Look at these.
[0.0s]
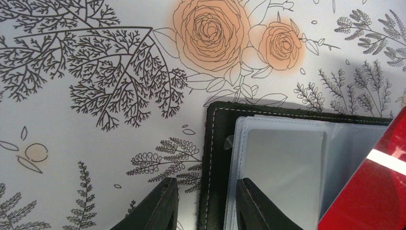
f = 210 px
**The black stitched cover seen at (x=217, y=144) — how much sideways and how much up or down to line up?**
Right: 0.005 m, up: 0.015 m.

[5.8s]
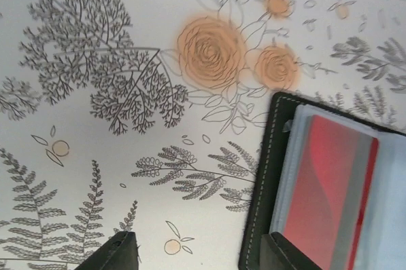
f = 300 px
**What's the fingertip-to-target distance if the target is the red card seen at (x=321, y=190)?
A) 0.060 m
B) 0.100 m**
B)

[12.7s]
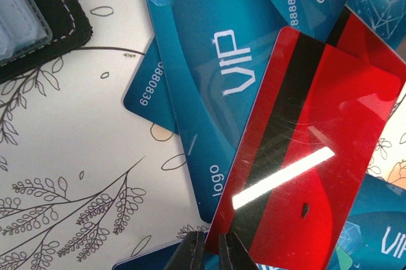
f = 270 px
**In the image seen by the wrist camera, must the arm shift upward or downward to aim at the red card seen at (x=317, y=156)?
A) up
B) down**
A)

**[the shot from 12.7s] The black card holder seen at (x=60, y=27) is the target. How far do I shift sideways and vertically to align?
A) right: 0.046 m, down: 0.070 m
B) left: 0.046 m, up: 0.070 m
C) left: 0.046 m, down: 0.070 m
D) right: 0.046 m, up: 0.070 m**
B)

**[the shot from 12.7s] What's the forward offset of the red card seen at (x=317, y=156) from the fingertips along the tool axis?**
0.021 m.

